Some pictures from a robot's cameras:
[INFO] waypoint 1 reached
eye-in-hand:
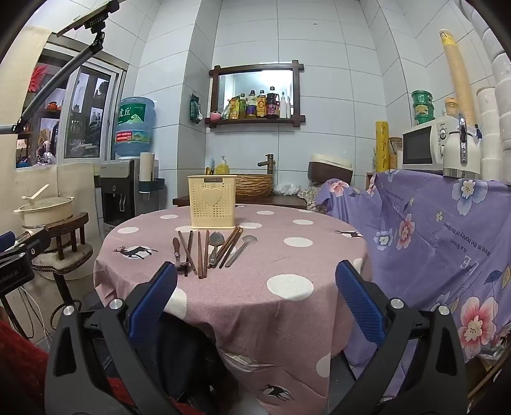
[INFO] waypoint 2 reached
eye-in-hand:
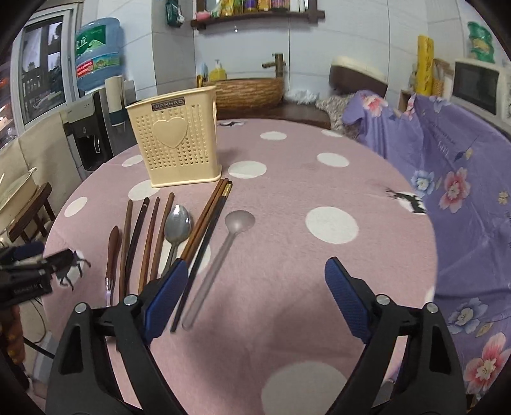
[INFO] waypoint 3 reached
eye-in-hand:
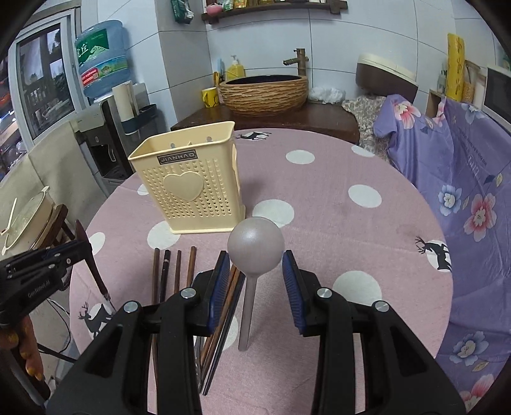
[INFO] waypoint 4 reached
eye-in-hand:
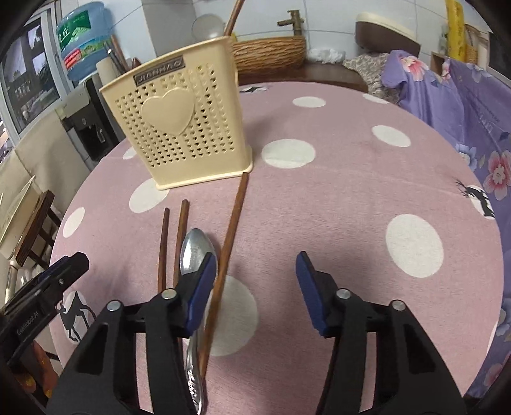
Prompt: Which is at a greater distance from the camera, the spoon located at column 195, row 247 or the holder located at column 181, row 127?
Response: the holder

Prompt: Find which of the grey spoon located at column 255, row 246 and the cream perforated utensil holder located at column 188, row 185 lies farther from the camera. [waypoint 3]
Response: the cream perforated utensil holder

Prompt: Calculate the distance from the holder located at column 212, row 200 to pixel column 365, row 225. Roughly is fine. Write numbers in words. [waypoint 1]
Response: seventy-seven centimetres

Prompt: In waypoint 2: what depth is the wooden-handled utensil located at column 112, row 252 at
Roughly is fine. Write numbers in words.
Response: nineteen centimetres

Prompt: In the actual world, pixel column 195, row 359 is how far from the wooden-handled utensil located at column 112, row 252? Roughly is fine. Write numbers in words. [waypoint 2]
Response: seventeen centimetres

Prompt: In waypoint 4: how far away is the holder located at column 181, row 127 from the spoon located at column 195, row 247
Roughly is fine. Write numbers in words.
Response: twelve centimetres

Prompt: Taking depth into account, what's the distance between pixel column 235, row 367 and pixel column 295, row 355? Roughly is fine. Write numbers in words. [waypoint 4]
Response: four centimetres

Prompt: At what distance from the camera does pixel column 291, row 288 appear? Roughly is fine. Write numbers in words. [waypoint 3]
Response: nine centimetres

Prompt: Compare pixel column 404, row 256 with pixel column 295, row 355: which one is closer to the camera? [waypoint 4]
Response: pixel column 295, row 355

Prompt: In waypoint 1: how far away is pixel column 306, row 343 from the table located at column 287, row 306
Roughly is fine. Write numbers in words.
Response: eight centimetres

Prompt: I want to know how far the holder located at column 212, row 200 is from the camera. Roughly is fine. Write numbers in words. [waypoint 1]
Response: fifty-five centimetres

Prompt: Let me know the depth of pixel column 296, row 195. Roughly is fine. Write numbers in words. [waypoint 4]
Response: nineteen centimetres

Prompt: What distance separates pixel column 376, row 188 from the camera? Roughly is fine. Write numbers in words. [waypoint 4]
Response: eighteen centimetres

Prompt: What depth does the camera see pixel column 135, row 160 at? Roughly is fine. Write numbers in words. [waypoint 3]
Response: twenty-one centimetres

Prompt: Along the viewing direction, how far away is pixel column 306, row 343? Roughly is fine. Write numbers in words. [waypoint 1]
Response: twenty-four centimetres

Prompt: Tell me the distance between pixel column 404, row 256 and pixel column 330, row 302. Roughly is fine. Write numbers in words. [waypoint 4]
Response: eleven centimetres

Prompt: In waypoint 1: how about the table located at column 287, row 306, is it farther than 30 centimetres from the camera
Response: no

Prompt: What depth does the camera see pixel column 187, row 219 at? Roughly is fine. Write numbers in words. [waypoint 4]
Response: twenty centimetres

